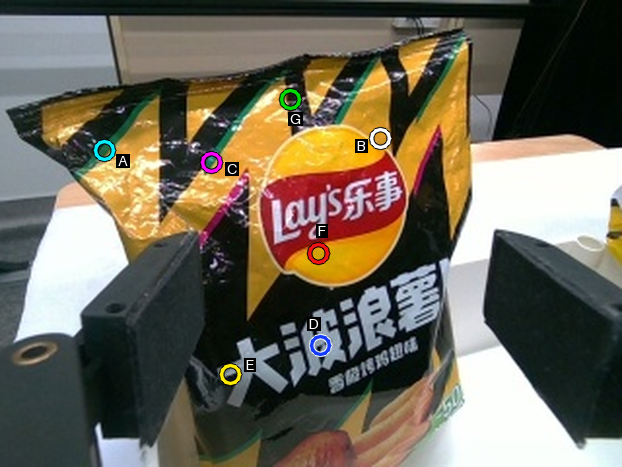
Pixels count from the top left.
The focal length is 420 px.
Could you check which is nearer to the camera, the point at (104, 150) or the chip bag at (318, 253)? The point at (104, 150).
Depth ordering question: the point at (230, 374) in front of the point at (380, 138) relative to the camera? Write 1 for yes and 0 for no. 1
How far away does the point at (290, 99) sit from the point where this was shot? ~0.144 m.
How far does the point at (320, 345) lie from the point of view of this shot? ~0.148 m.
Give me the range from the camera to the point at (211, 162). ~0.130 m.
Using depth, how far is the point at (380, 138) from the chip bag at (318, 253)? ~0.050 m.
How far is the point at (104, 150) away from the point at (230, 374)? ~0.078 m.
